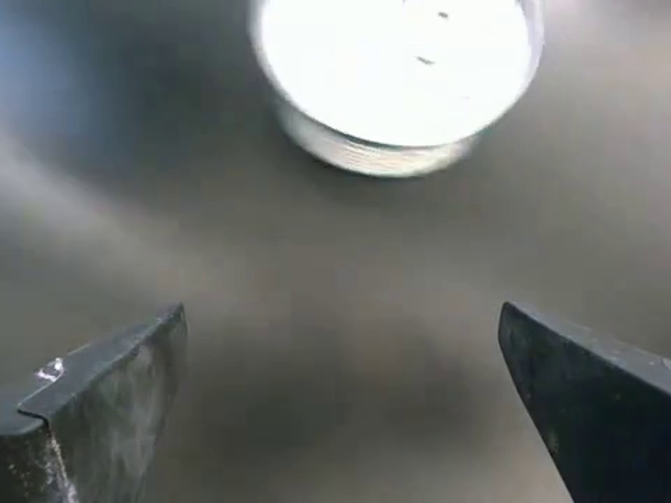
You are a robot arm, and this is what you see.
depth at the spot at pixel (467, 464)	0.158 m
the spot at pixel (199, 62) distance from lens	0.188 m
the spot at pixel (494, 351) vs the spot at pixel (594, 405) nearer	The spot at pixel (594, 405)
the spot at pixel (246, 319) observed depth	0.168 m
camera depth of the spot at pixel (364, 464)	0.159 m
